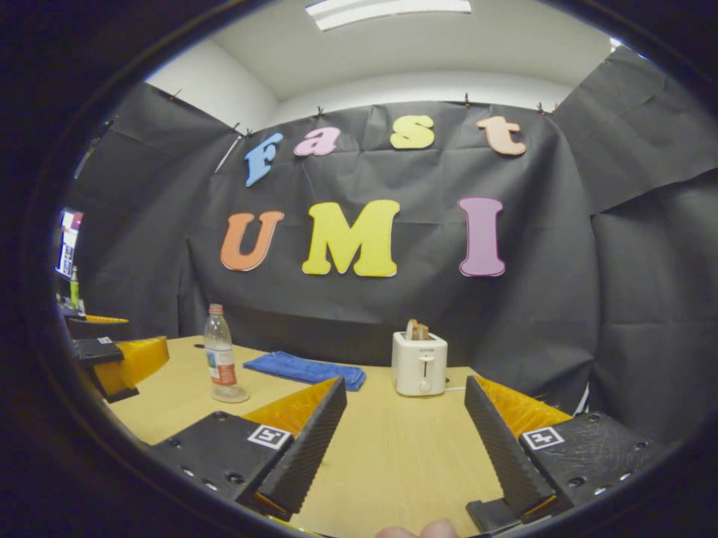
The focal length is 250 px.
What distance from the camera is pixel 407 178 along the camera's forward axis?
2.854 feet

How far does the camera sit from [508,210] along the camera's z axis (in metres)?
0.68

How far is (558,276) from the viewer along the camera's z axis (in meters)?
0.58

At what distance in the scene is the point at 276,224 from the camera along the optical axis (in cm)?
98.4

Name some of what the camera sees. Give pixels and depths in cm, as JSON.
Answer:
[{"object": "bottle", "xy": [220, 355], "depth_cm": 40.5}]

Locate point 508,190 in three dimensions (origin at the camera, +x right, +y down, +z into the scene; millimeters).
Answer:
(520, -333, 689)

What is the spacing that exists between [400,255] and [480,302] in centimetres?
32.9

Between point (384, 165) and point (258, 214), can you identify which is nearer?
point (384, 165)

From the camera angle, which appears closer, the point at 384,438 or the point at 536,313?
the point at 384,438

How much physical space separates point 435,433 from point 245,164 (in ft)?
5.08

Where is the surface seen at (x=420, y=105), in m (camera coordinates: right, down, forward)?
(0.259, -0.981, 0.944)

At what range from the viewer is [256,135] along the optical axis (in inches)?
48.40

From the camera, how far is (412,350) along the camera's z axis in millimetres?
528

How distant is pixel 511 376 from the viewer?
0.61m

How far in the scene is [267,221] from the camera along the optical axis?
99.9 centimetres

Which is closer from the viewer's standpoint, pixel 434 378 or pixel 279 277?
pixel 434 378

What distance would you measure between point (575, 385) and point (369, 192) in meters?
1.14

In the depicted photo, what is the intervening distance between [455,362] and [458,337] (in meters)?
0.11
